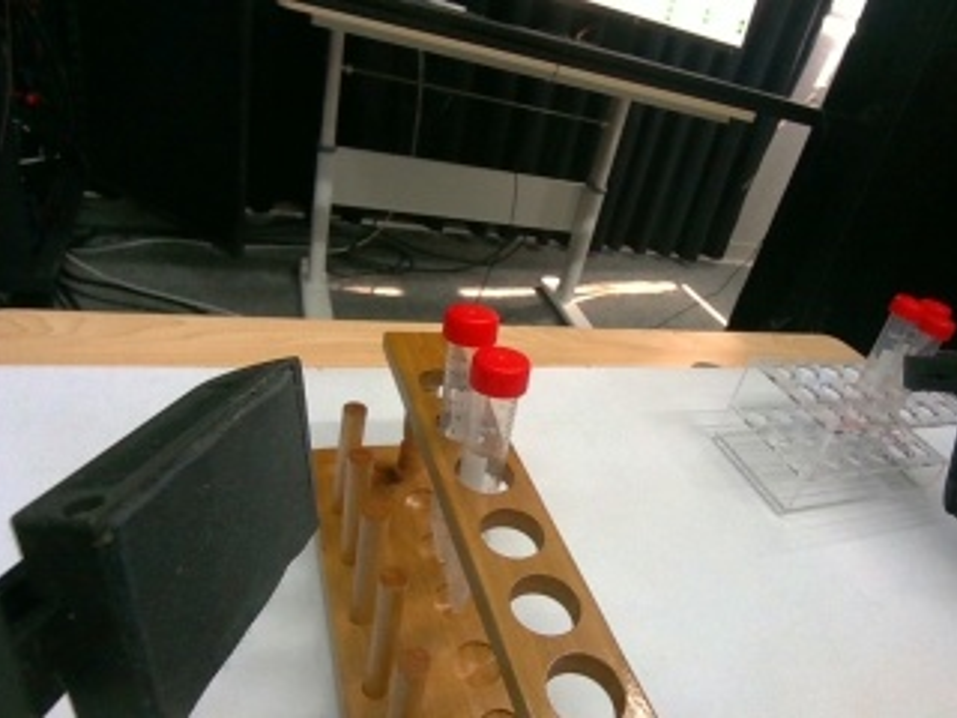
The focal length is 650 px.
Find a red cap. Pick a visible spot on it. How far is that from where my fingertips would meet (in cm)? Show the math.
Where the fingertips would meet: pixel (623, 403), depth: about 11.4 cm
Red cap: pixel (500, 366), depth: about 22.5 cm
Ahead = object depth - fingertip depth = 22.5 - 11.4 = 11.1 cm
Right of the fingertips: about -3.3 cm
Down from the fingertips: about -0.5 cm
Straight-line distance = sqrt(ahead^2 + right^2 + down^2) = sqrt(11.1^2 + (-3.3)^2 + (-0.5)^2) = 11.6 cm
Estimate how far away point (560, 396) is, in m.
0.468
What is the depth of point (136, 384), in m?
0.360
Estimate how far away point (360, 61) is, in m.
1.818
